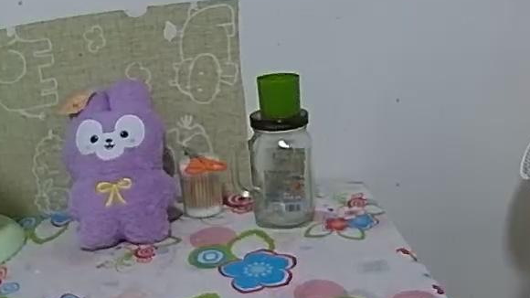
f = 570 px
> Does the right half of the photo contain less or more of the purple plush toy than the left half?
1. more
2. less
2.
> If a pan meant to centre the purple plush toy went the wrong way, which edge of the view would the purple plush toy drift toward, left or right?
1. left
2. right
1.
